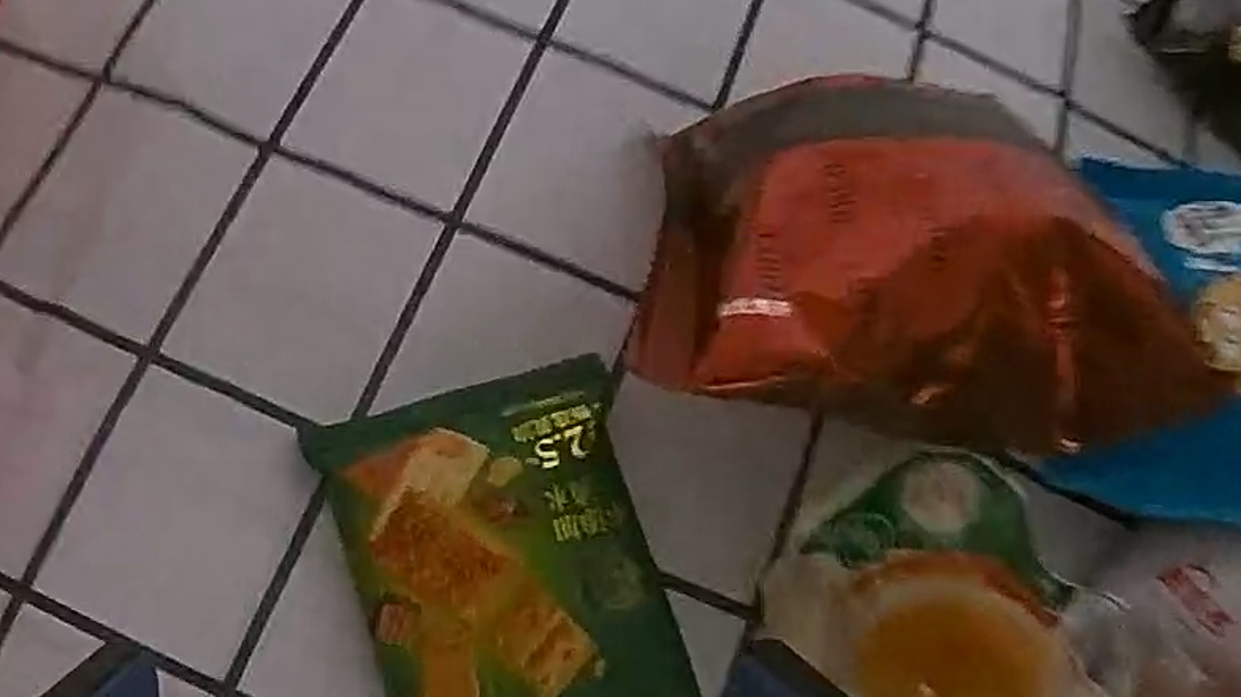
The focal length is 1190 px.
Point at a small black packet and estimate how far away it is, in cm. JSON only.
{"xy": [1235, 53], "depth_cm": 21.9}
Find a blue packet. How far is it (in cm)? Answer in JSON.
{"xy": [1235, 354], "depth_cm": 17.5}
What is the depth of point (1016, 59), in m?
0.25
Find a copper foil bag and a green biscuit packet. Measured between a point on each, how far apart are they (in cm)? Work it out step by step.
Copper foil bag: pixel (886, 271), depth ≈ 16.0 cm
Green biscuit packet: pixel (522, 637), depth ≈ 18.0 cm
Gap in the image plane ≈ 7.5 cm
Depth gap = 18.0 - 16.0 = 2.0 cm
Total distance = sqrt(gap in the image plane^2 + depth gap^2) = sqrt(7.5^2 + 2.0^2) = 7.8 cm
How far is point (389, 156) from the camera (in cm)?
22.1
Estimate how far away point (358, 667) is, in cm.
18.7
